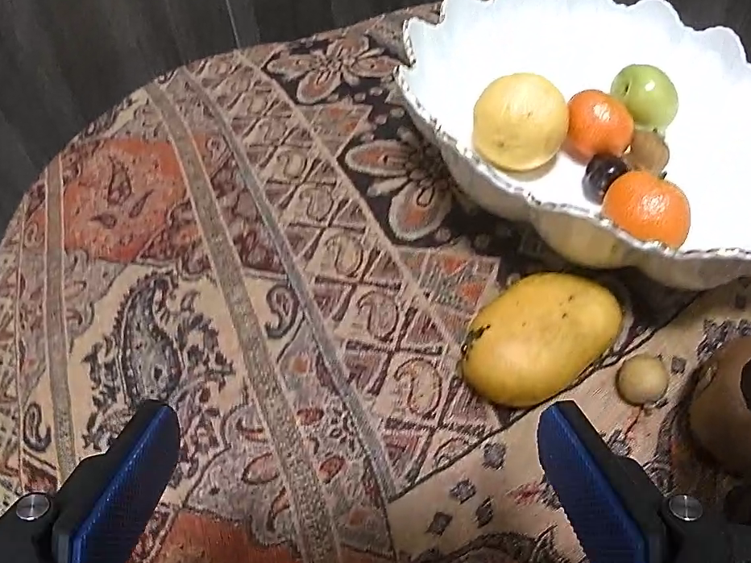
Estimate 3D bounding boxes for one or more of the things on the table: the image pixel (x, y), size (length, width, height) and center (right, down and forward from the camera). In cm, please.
1. round brown fruit: [641, 380]; [1.9, 1.8, 1.8]; [11.4, 4.5, 18.9] cm

